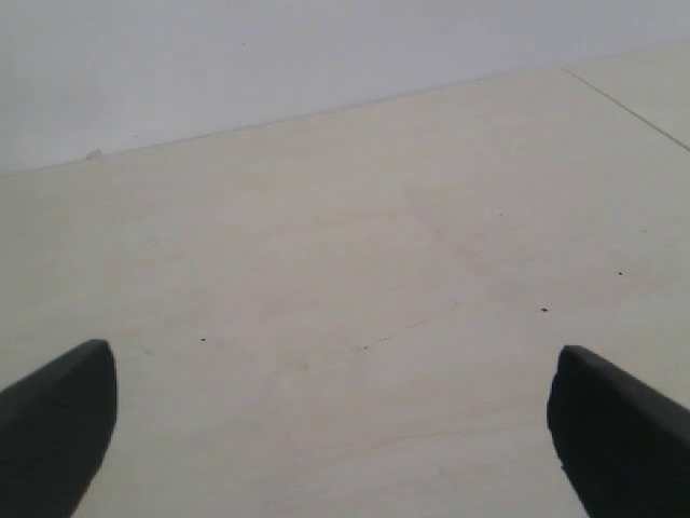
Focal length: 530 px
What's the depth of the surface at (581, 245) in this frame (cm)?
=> 39.3 cm from the camera.
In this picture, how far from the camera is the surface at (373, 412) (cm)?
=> Around 30.2 cm.
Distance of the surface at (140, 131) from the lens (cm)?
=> That's 64.3 cm.
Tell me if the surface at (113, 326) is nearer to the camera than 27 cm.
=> No.
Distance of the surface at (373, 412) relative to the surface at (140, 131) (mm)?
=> Close to 485 mm.
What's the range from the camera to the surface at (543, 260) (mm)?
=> 385 mm.
